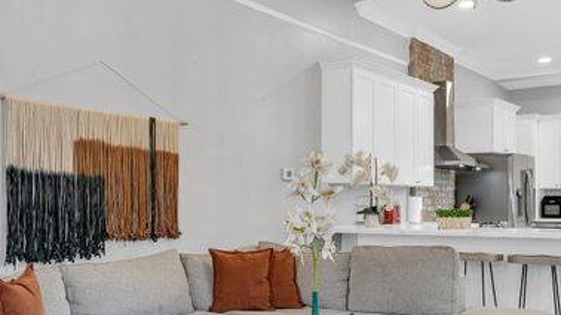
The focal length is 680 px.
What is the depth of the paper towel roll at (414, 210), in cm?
657.8
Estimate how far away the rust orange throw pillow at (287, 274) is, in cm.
433.6
